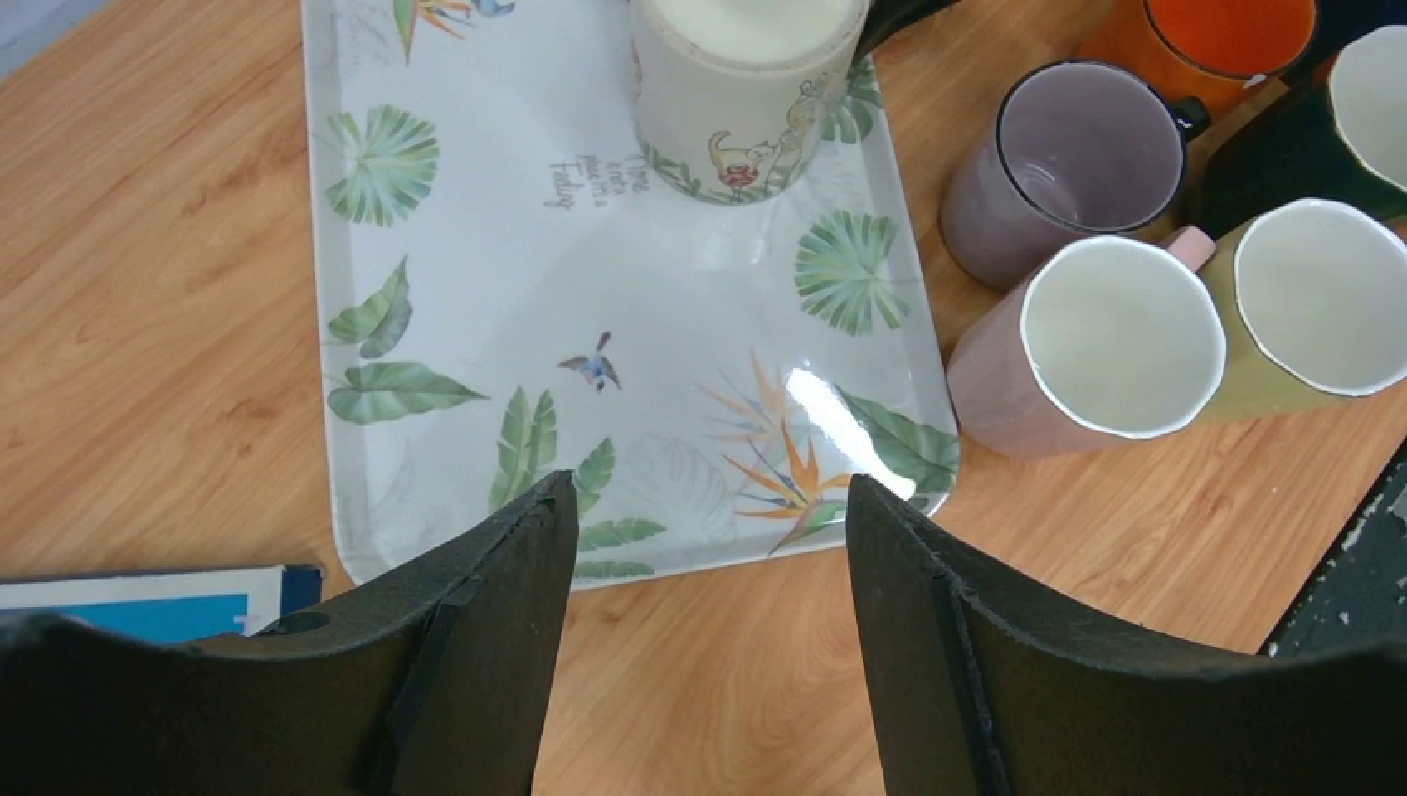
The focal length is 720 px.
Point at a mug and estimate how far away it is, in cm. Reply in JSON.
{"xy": [1087, 364], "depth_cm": 32.8}
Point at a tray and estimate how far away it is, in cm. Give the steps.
Location: (588, 324)
Edges: (317, 301), (918, 266)
Span in the image = sqrt((918 - 317)**2 + (301 - 266)**2) = 602 px
True span ~ 30.9 cm
Depth = focal length * true span / span in the image = 720 * 30.9 / 602 = 37.0 cm
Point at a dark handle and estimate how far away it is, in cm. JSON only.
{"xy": [1188, 111], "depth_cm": 34.6}
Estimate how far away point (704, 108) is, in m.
0.318
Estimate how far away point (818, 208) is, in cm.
39.6
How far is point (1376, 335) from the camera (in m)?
0.284
